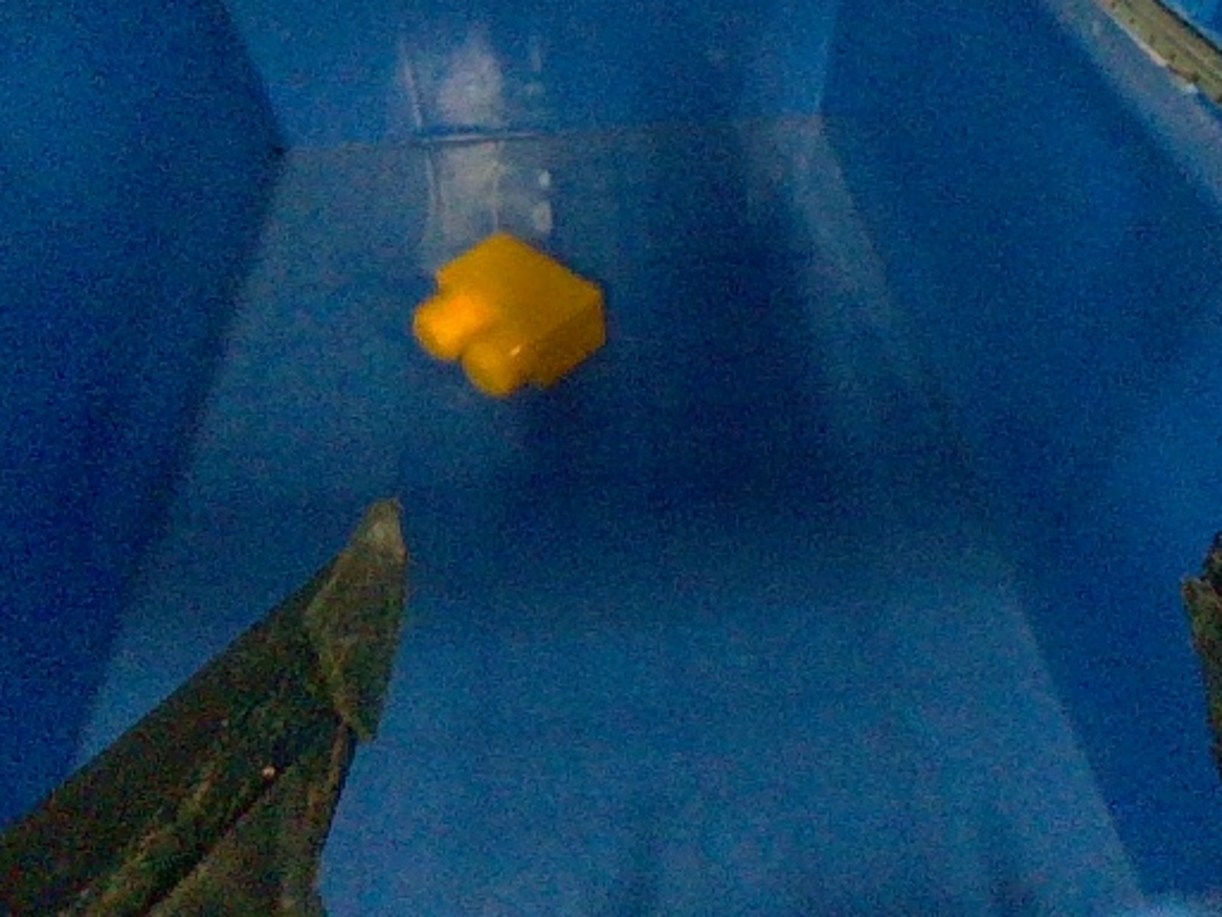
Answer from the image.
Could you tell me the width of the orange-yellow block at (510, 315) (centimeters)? 7.0
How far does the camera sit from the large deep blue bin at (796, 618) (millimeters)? 330
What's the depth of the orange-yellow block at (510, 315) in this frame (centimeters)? 39.1
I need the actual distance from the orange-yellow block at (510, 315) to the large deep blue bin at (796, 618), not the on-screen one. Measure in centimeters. 16.5
